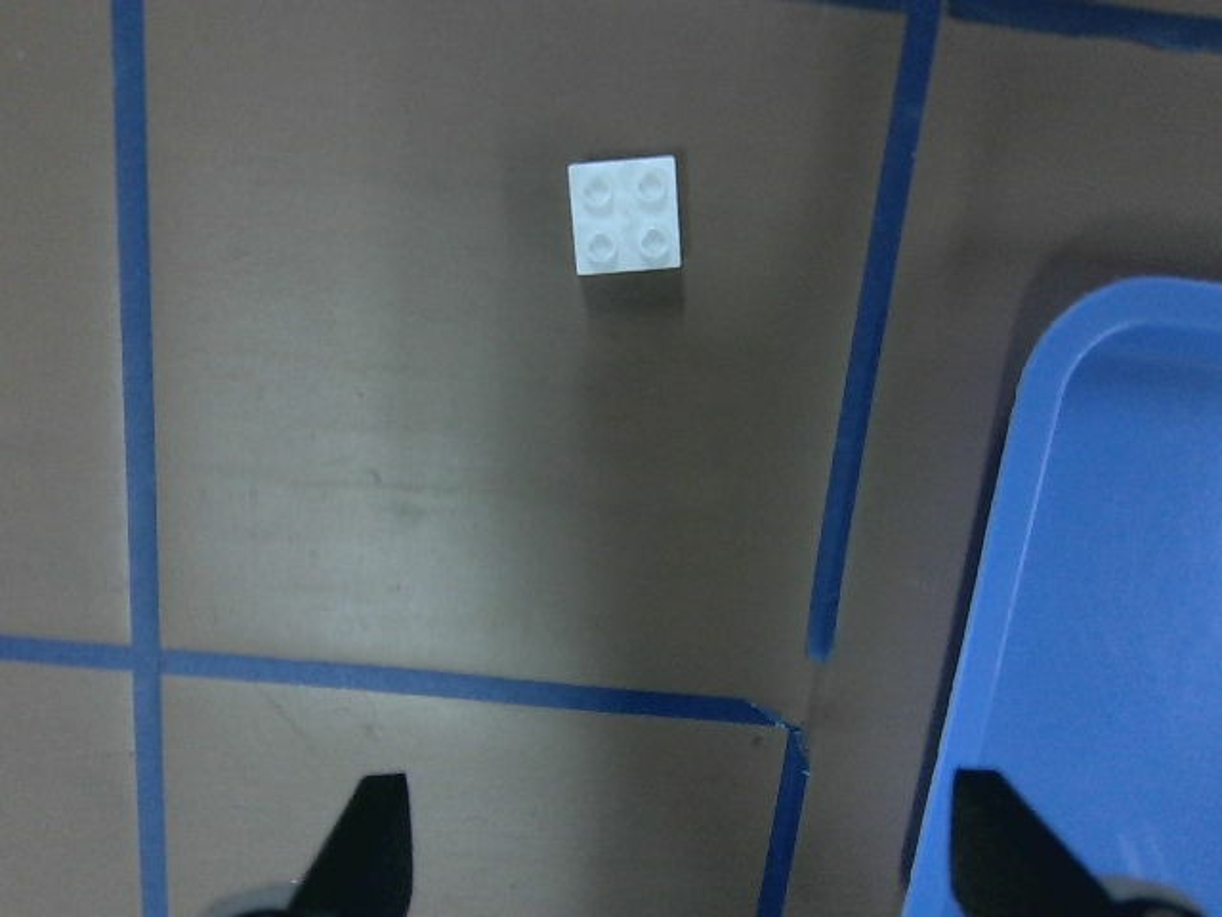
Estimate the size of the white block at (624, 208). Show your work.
Real size ≈ 3.4 cm
Edges: (621, 161), (629, 270)
Apparent size = √((629 − 621)² + (270 − 161)²) = 109 px
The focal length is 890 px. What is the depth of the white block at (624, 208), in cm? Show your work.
Depth = focal length × real size / apparent size = 890 × 3.4 / 109 = 27.8 cm
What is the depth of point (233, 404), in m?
0.300
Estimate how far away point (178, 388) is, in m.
0.298
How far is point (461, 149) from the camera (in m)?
0.281
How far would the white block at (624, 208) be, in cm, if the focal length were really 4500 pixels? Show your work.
Depth = focal length × real size / apparent size = 4500 × 3.4 / 109 = 140.4 cm
